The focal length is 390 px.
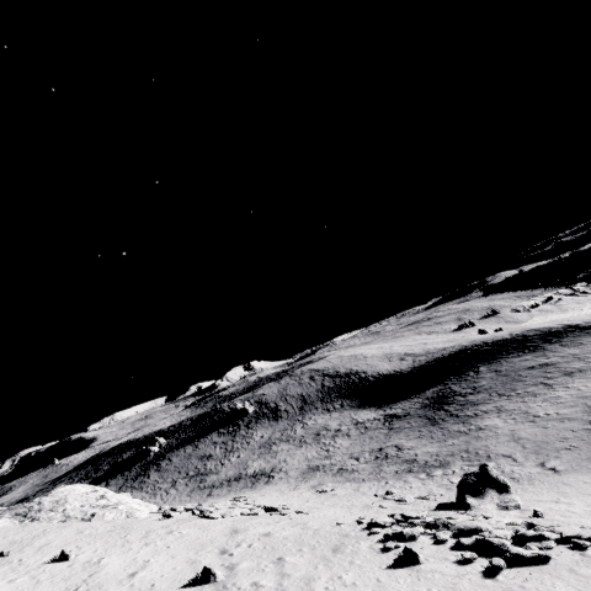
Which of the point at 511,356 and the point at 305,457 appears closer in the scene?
the point at 305,457

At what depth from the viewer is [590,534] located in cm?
1246

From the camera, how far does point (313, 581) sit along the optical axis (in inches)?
467

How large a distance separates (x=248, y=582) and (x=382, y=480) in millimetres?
25908

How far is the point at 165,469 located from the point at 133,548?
224 feet

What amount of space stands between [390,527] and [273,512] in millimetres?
10880

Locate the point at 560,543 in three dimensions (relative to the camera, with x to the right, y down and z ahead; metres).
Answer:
(9.10, 8.55, 12.70)

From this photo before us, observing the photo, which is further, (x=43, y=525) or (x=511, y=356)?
(x=511, y=356)

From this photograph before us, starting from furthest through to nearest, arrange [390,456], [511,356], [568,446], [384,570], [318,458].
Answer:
[511,356] > [318,458] > [390,456] > [568,446] > [384,570]

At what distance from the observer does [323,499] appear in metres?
31.9

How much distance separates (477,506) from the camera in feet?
68.3

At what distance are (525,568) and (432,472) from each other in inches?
926

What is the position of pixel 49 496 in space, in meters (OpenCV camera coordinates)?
(-16.90, 14.10, 27.50)

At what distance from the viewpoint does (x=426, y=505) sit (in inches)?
936

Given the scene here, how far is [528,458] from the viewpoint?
28152 millimetres

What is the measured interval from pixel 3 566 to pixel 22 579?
8.00ft

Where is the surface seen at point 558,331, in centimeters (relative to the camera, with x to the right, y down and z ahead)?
(4545, 661, 6559)

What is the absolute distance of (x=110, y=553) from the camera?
17.0 m

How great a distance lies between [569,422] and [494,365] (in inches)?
1323

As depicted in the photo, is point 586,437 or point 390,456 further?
point 390,456

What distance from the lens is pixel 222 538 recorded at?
17673 millimetres

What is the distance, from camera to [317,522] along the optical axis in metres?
20.1

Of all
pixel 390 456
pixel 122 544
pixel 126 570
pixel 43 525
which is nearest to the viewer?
pixel 126 570
